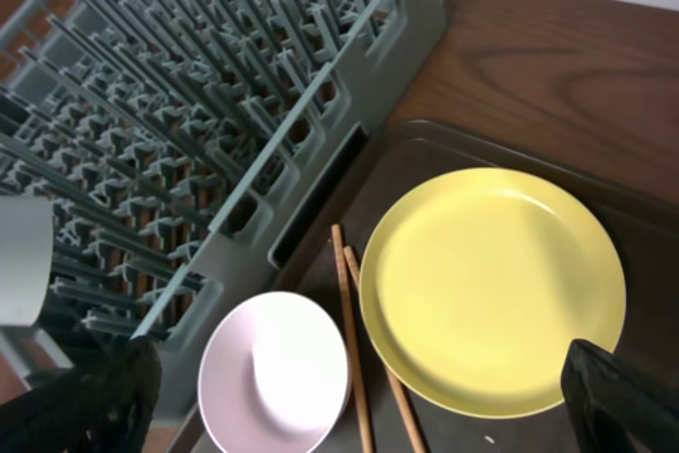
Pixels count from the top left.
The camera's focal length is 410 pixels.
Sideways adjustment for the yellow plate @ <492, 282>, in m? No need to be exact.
0.10 meters to the right.
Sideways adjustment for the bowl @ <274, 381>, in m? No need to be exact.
0.07 meters to the left.
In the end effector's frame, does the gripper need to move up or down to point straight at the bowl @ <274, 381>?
Down.
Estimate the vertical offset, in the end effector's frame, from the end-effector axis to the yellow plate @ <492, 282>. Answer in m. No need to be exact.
0.10 meters down.
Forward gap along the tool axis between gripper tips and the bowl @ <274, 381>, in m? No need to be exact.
Approx. 0.18 meters.
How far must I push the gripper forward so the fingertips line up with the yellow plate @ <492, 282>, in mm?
Approx. 196 millimeters.
